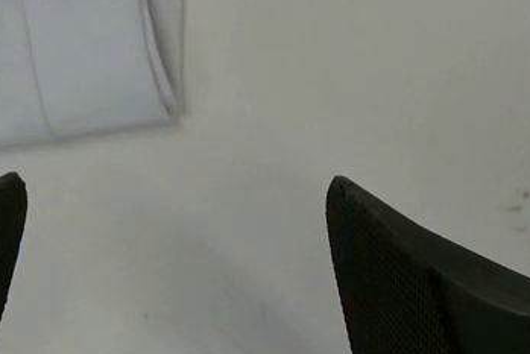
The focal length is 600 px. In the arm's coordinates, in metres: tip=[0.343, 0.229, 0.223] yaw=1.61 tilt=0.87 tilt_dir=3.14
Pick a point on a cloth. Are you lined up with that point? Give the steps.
Cloth: pixel (9, 14)
Going straight down, the gripper lands at: (171, 143)
Offset right in the picture: about -0.091 m
Offset up in the picture: about 0.073 m
Picture right, in the arm's axes = (cos(yaw), sin(yaw)) = (cos(1.61), sin(1.61)) = (-0.039, 0.999)
Picture up, in the arm's axes = (-sin(yaw), cos(yaw)) = (-0.999, -0.039)
Move = offset right * picture right + offset up * picture up = -0.091 * (-0.039, 0.999) + 0.073 * (-0.999, -0.039) = (-0.069, -0.094) m
Target = tip + move = (0.343, 0.229) + (-0.069, -0.094) = (0.274, 0.135) m
Length of the move = sqrt((-0.069)^2 + (-0.094)^2) = 0.117 m
Lined up (within 0.02 m)? 0.117 >= 0.02, so no
